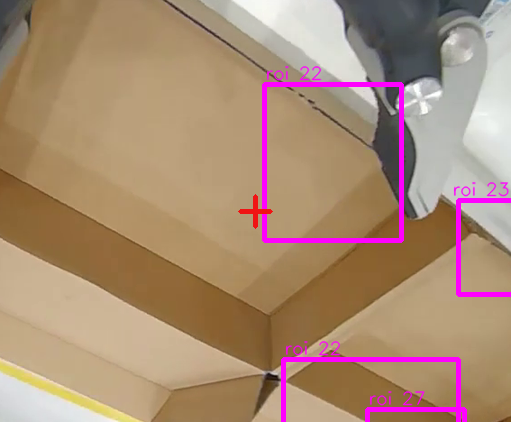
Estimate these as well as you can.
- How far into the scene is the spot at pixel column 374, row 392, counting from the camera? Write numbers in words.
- forty-eight centimetres
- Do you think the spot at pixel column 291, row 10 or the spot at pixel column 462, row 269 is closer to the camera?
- the spot at pixel column 291, row 10
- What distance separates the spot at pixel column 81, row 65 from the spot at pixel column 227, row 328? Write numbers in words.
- twenty-six centimetres
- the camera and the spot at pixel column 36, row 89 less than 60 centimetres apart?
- yes
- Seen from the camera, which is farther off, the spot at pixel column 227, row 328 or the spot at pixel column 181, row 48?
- the spot at pixel column 227, row 328
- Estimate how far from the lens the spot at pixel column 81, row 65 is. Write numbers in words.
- thirty centimetres
